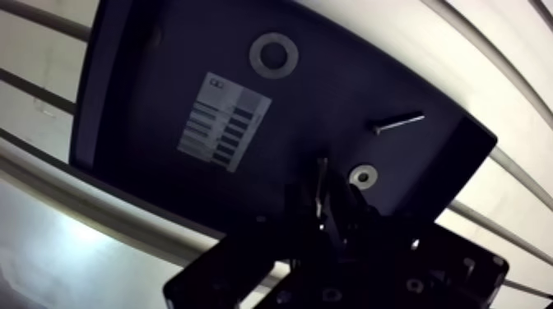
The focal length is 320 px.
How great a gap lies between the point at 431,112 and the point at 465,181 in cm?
4.4

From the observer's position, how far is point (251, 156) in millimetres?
177

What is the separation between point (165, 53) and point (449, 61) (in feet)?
0.505

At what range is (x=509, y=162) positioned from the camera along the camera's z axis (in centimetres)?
18.6

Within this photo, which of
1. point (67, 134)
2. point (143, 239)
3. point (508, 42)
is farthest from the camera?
point (143, 239)

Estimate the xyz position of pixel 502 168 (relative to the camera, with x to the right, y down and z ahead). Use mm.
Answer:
(175, 8, 184)

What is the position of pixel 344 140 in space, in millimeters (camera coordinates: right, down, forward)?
(44, -9, 171)

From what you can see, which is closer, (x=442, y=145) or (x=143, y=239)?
(x=442, y=145)

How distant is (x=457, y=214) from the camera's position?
20.7cm

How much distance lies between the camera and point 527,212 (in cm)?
20.6

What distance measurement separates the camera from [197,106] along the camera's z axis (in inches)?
6.38

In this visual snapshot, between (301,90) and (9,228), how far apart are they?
0.922 ft

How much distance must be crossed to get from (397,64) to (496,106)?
3.38 inches

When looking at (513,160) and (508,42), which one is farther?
(513,160)

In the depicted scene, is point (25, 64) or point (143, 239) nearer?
point (25, 64)

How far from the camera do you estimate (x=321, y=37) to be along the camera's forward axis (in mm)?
143

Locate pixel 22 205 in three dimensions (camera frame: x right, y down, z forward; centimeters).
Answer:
(-19.7, 3.9, 20.0)

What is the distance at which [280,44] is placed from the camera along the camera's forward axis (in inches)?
5.70

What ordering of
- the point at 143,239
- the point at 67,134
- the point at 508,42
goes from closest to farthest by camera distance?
the point at 508,42 → the point at 67,134 → the point at 143,239

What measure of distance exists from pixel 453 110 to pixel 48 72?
0.805ft

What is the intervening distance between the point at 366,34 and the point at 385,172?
0.083 meters

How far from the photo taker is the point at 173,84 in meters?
0.156

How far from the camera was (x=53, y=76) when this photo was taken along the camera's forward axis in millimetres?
159
